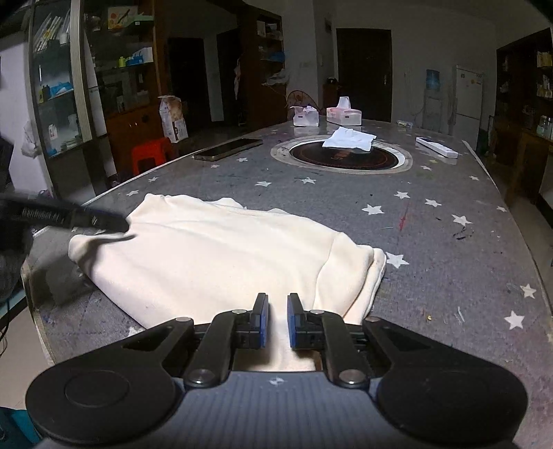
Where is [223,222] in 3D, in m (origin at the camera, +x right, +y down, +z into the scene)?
(-0.049, -0.016, 0.236)

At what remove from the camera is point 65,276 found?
0.218 metres

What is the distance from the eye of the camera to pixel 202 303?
15.3cm

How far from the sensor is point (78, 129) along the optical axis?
1.218 m

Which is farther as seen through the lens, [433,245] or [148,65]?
[148,65]

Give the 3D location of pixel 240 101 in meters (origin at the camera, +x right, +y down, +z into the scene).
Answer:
(-0.578, -2.224, 3.704)

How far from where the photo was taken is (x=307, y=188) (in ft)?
1.176

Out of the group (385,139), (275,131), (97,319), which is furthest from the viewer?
(275,131)

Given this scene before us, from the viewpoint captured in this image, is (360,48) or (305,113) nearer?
(305,113)

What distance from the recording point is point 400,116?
3.968 meters

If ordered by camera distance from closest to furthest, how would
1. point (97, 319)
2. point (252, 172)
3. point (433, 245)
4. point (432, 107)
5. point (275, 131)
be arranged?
point (97, 319) → point (433, 245) → point (252, 172) → point (275, 131) → point (432, 107)

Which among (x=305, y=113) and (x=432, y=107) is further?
(x=432, y=107)

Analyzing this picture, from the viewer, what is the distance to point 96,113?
56.04 inches

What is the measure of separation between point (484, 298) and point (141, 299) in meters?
0.276

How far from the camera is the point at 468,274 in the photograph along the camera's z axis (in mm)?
191

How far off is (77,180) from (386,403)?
217.0 centimetres

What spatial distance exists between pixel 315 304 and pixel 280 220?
0.104 meters

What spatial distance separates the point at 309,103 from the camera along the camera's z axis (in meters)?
3.834

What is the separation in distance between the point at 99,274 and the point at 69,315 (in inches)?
2.09

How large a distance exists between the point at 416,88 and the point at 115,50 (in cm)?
460.4

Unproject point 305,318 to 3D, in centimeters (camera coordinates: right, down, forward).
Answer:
(1.2, 3.2, 10.1)

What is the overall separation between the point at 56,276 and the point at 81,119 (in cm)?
164.2

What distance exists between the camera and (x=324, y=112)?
12.172ft
